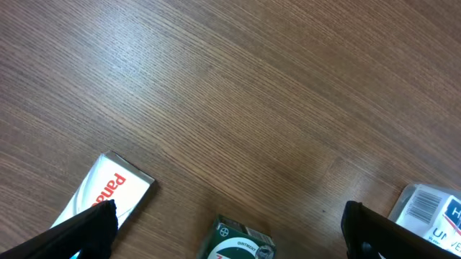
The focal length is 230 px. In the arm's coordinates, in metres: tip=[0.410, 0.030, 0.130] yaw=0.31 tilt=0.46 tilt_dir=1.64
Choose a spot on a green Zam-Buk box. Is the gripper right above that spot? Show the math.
Green Zam-Buk box: pixel (234, 242)
Going straight down, the gripper lands at: (213, 162)
Gap right in the image ≈ 0.019 m
Gap up in the image ≈ -0.069 m
Image right, in the arm's axes = (cos(yaw), sin(yaw)) = (cos(0.31), sin(0.31)) = (0.952, 0.305)
Image up, in the arm's axes = (-sin(yaw), cos(yaw)) = (-0.305, 0.952)
Move = gap right × image right + gap up × image up = 0.019 × (0.952, 0.305) + (-0.069) × (-0.305, 0.952) = (0.039, -0.060) m
Goal = tip + move = (0.410, 0.030) + (0.039, -0.060) = (0.449, -0.030) m
Distance to move = √(0.039² + (-0.060)²) = 0.072 m
Lined up (within 0.02 m)? 0.072 ≥ 0.02, so no
